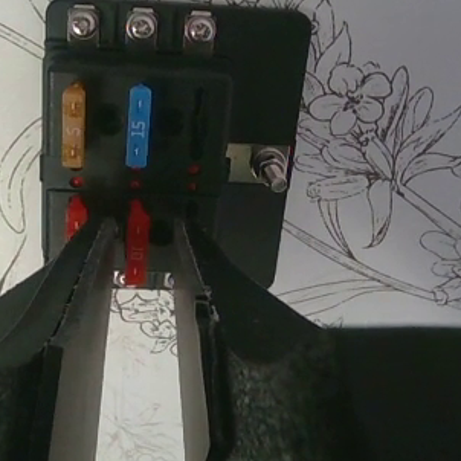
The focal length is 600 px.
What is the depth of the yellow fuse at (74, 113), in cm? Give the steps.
Real size ≈ 2.1 cm
Edge pixels: (74, 83), (74, 168)
Size in pixels = 168 - 83 = 85 px
Distance = focal length * real size / size in pixels = 600 * 2.1 / 85 = 14.8 cm
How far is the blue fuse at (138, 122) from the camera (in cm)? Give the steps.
Real size ≈ 2.0 cm
Edge pixels: (136, 167), (141, 85)
Size in pixels = sqrt((141 - 136)^2 + (167 - 85)^2) = 82 px
Distance = focal length * real size / size in pixels = 600 * 2.0 / 82 = 14.6 cm
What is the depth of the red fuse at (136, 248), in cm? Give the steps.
Real size ≈ 2.2 cm
Edge pixels: (134, 286), (140, 202)
Size in pixels = sqrt((140 - 134)^2 + (286 - 202)^2) = 84 px
Distance = focal length * real size / size in pixels = 600 * 2.2 / 84 = 15.7 cm
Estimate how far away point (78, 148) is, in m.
0.145
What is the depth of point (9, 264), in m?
0.185
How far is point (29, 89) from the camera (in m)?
0.167
